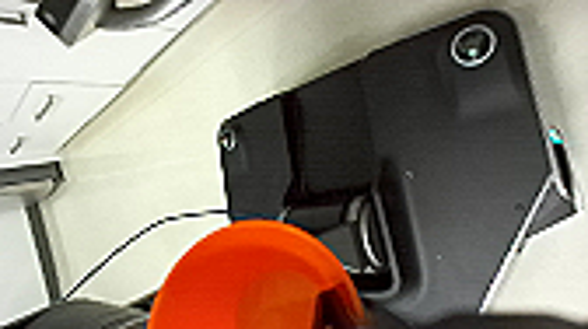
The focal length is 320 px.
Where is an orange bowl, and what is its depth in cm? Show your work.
Location: (253, 281)
Edges: (169, 274), (348, 274)
Span in the image = 348 − 169 = 179 px
Physical span ≈ 8.6 cm
Depth = focal length × physical span ÷ span in the image = 320 × 8.6 ÷ 179 = 15.4 cm
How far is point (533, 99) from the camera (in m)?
0.41
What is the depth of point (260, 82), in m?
1.05
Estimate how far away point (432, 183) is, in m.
0.48
